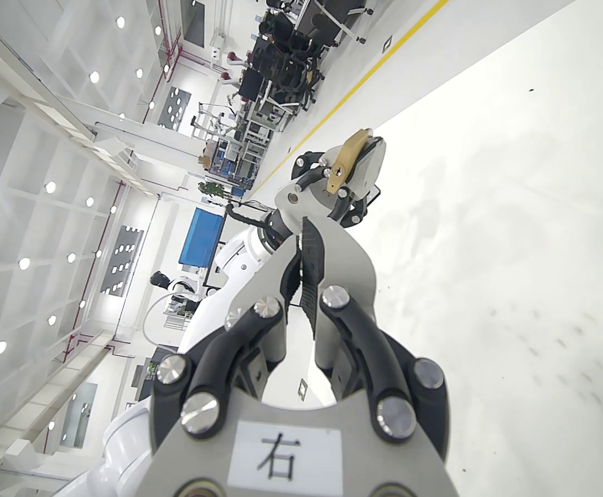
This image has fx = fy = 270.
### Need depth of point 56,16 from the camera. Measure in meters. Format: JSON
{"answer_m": 2.433}

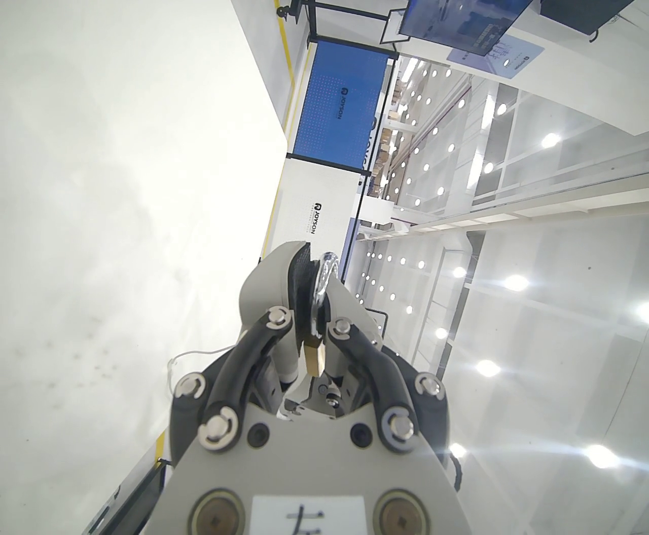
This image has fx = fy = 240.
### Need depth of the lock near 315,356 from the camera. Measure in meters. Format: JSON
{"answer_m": 0.117}

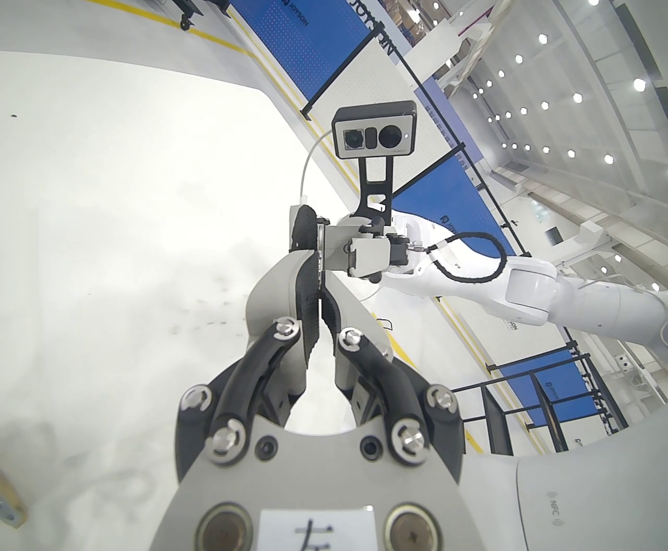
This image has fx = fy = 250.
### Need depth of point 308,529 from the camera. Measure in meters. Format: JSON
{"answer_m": 0.047}

